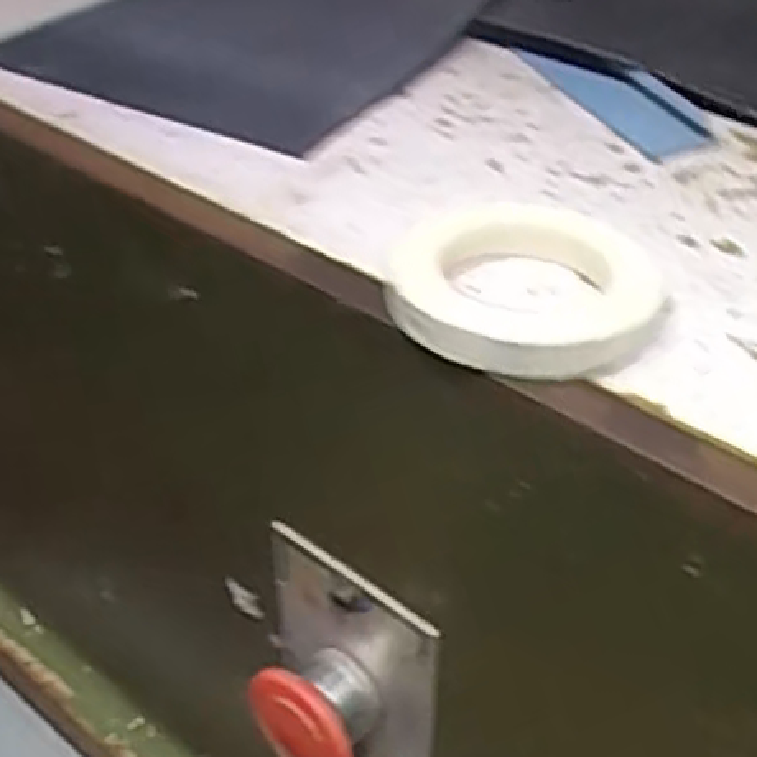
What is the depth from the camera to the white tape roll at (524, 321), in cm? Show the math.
Edges: (388, 264), (665, 312)
Physical span parallel to the image plane ~ 6.6 cm
Span in the image = sqrt((665 - 388)**2 + (312 - 264)**2) = 281 px
Focal length ~ 1050 px
Depth = focal length * physical span / span in the image = 1050 * 6.6 / 281 = 24.7 cm
